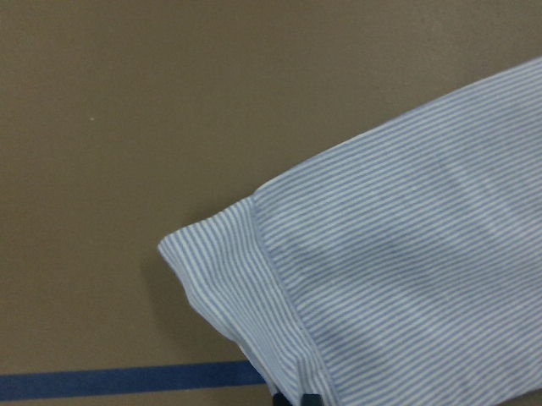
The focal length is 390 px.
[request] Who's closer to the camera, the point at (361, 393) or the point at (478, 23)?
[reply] point at (361, 393)
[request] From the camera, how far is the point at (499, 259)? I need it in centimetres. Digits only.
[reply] 17.7
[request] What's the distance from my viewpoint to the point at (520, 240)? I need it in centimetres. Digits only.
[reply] 17.9
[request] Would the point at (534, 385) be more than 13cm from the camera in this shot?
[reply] Yes
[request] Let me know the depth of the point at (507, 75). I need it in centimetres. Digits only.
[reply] 18.9
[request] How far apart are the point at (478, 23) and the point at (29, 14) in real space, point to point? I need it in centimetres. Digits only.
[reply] 20.6
